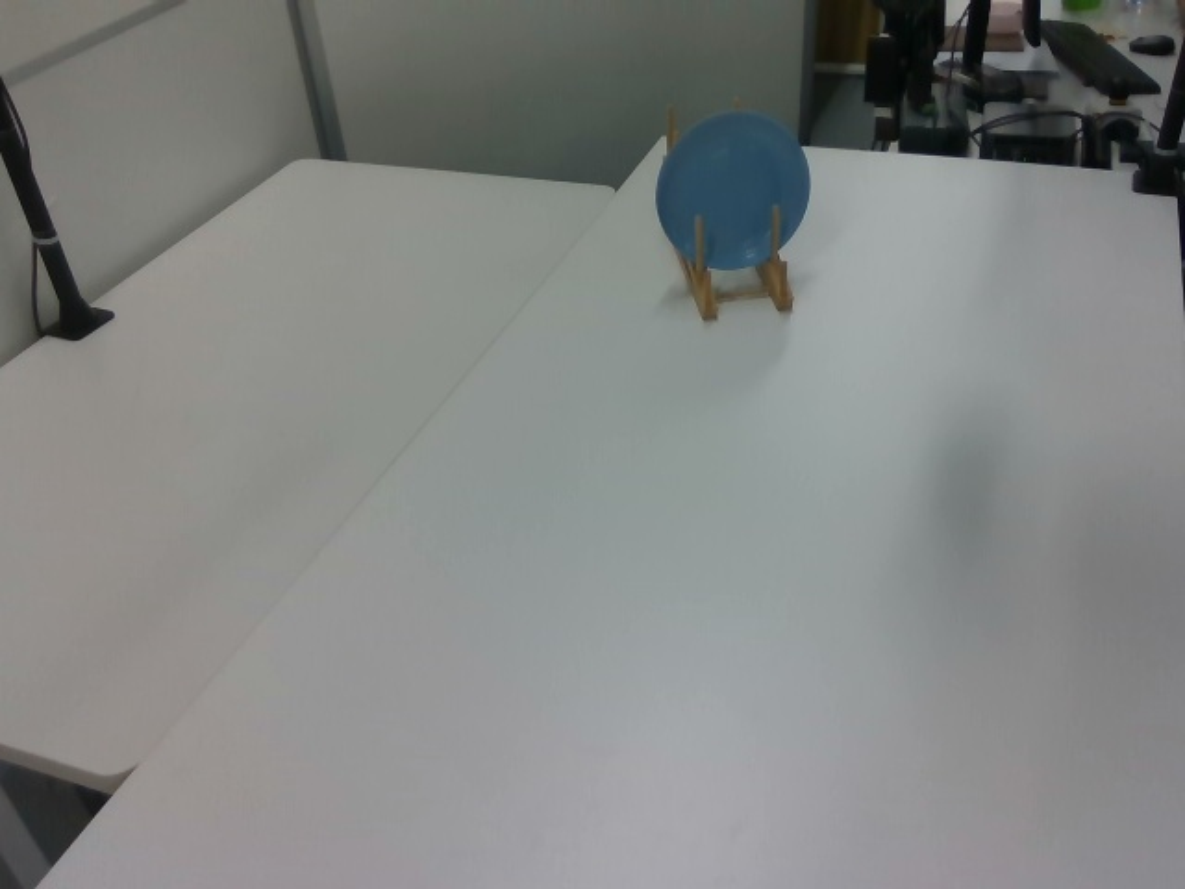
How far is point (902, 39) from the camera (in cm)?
98.9
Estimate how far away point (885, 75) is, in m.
0.985
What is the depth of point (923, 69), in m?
1.084
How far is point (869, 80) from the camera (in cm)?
99.5
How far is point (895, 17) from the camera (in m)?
0.984
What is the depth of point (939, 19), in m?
1.062
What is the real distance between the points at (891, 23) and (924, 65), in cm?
10.8
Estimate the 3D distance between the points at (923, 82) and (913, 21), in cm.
10.4
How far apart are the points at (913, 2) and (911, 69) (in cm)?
5.8
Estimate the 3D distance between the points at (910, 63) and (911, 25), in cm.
3.2
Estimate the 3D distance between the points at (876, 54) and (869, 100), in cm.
4.1
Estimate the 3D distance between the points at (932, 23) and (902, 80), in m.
0.063
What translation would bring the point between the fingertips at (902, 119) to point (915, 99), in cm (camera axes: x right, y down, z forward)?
2.0, -2.8, 2.7
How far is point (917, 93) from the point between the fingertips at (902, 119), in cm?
4.4
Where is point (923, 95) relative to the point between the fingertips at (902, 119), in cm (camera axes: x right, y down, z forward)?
2.6, -3.0, 2.1
